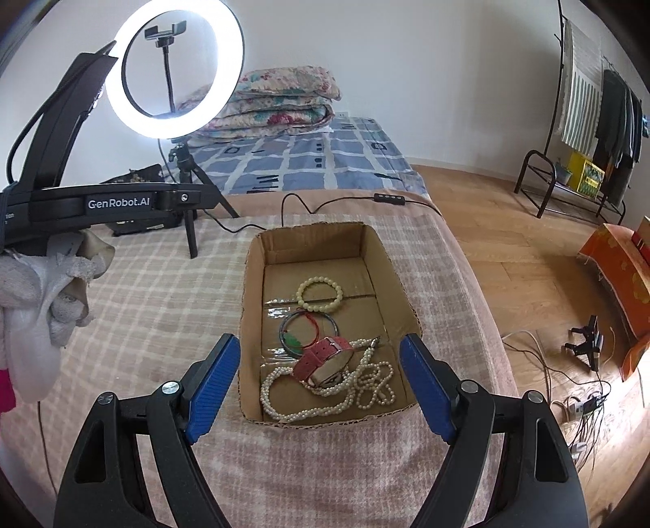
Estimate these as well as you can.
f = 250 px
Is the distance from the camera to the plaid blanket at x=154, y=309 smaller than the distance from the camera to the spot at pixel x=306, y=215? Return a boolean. True
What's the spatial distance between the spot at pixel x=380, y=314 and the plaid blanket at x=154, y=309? 33.6 centimeters
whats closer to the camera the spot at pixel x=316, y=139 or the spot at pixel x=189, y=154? The spot at pixel x=189, y=154
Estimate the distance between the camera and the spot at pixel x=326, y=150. 81.9 centimeters
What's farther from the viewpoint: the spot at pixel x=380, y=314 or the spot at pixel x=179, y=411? The spot at pixel x=380, y=314
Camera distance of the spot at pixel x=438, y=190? 126.3 centimeters
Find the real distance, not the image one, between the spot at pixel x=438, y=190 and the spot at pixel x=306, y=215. 111.0 centimeters
